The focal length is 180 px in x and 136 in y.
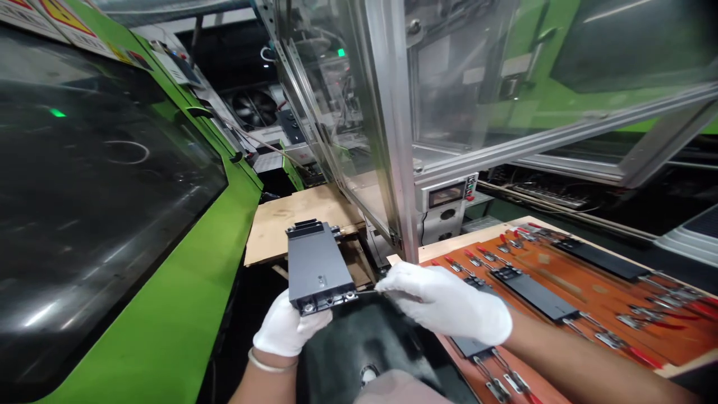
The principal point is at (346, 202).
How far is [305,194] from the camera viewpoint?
1056mm

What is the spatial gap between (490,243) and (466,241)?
94mm

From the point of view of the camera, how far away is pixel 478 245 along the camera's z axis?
2.648ft

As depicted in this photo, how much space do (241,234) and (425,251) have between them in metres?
0.863

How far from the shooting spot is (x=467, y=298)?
19.0cm

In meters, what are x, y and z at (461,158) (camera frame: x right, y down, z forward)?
(0.162, -0.083, 0.249)

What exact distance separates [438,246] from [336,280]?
77.6 centimetres

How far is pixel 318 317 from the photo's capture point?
0.809ft

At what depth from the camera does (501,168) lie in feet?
5.721

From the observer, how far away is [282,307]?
0.759ft

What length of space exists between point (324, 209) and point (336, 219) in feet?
0.406

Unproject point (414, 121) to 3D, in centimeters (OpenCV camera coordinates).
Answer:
(43.3, -68.8, 113.1)

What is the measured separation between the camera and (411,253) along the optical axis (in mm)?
368

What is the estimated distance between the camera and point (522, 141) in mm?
256

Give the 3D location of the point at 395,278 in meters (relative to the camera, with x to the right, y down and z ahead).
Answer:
(0.057, 0.118, 0.209)

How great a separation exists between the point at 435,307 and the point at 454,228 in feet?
4.220

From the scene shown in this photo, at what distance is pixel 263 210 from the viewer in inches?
39.44
